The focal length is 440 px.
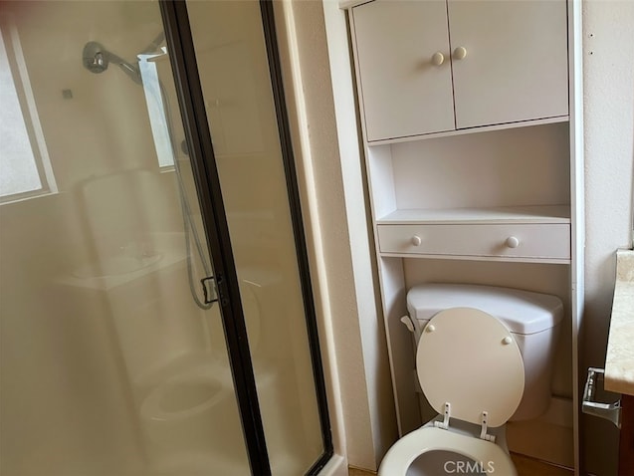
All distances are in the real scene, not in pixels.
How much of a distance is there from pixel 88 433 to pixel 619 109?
1688 millimetres

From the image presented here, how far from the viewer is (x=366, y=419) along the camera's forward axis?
1.68 meters

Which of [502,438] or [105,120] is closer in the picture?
[105,120]

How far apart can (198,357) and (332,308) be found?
1.71ft

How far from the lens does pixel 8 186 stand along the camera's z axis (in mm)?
917

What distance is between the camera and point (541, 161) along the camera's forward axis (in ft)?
4.80

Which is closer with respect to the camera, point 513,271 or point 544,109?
point 544,109

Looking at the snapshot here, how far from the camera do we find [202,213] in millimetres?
1269

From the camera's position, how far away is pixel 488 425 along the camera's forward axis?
1.42m

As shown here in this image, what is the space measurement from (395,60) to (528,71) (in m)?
0.40

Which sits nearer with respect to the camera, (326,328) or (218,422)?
(218,422)

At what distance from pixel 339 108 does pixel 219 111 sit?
39 centimetres

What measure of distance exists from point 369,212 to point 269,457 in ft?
3.06

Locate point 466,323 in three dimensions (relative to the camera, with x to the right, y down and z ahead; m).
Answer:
(0.49, 0.28, 1.44)

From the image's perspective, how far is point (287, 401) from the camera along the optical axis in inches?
63.3

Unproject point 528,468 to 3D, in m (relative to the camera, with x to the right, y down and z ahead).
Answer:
(0.82, 0.89, 1.70)

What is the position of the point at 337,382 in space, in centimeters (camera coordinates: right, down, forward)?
(8, 56, 170)

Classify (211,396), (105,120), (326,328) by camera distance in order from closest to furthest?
(105,120), (211,396), (326,328)

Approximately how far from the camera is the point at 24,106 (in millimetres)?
942

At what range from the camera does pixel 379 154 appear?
1.61 metres

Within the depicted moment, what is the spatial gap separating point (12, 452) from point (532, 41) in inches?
63.9

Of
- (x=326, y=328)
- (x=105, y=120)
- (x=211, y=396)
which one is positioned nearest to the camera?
(x=105, y=120)

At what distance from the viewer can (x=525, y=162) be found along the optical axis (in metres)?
1.49
